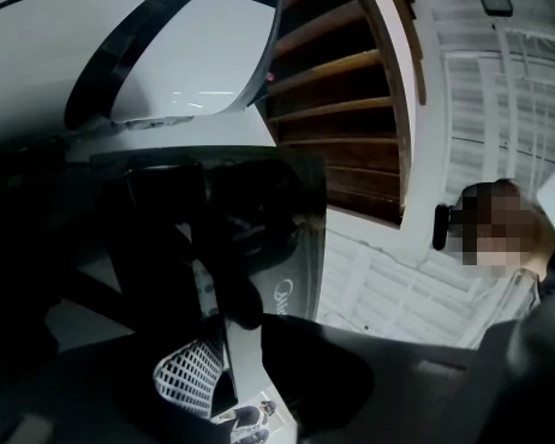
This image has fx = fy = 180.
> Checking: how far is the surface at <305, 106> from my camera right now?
Estimated at 1.35 m.
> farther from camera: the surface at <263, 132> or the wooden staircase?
The surface at <263, 132> sits farther back.
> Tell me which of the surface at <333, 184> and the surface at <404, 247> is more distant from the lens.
The more distant is the surface at <333, 184>.
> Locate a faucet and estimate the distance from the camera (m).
I'd need a view that shows the faucet, and this one doesn't.
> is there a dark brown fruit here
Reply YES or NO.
NO
